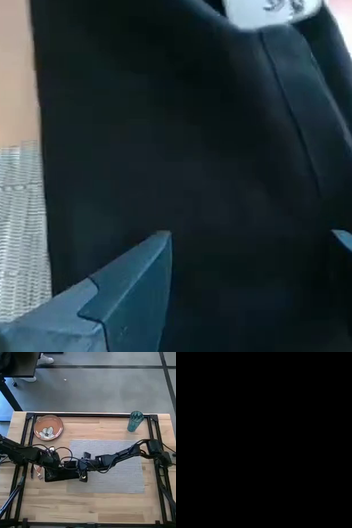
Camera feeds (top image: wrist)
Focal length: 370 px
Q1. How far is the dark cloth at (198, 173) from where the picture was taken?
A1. Approximately 13.0 centimeters

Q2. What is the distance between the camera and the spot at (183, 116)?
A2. Approximately 13.9 centimeters

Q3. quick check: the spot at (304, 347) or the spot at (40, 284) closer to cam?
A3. The spot at (304, 347)

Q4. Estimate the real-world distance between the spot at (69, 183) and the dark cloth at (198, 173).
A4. Approximately 4.6 centimeters

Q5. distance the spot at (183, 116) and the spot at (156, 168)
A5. Approximately 2.2 centimeters

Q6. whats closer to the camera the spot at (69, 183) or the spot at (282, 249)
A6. The spot at (282, 249)

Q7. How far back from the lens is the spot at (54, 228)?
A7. Approximately 13.3 centimeters

